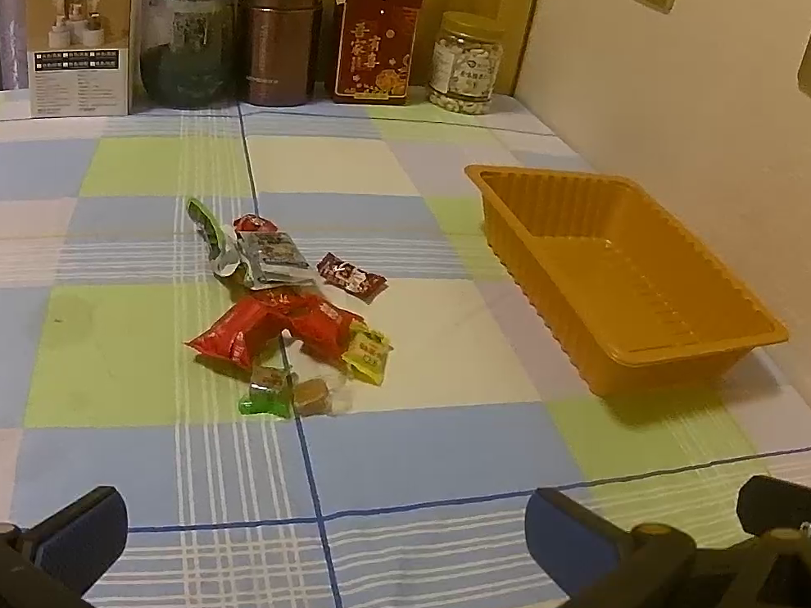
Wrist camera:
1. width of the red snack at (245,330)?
About 37mm across.
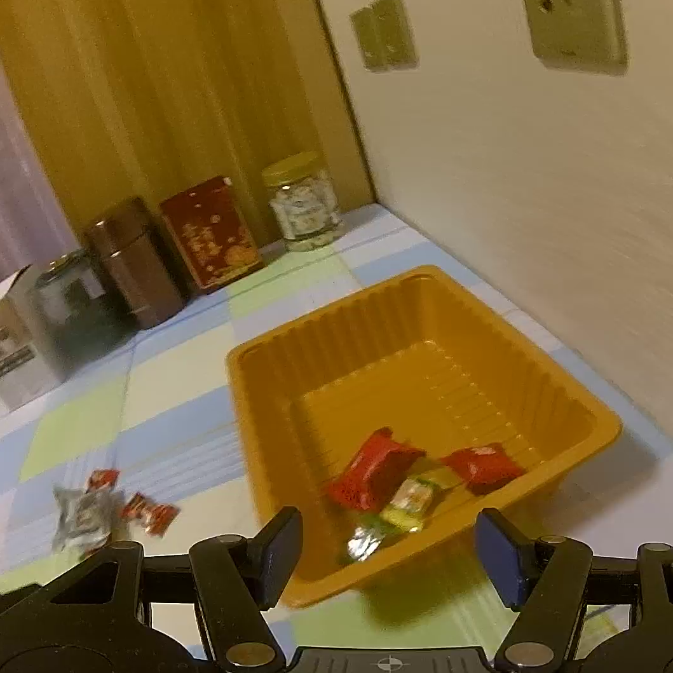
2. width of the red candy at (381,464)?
About 38mm across.
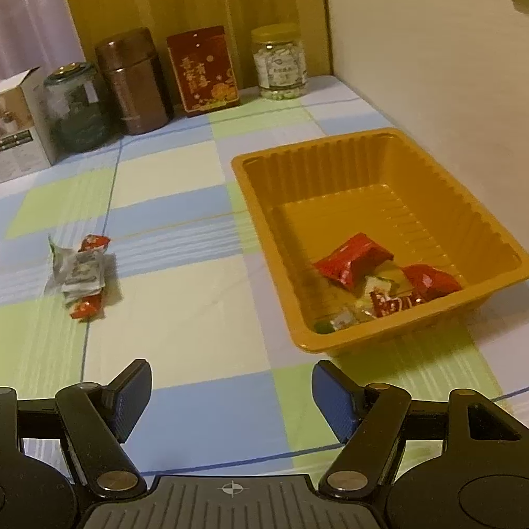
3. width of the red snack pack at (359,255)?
About 35mm across.
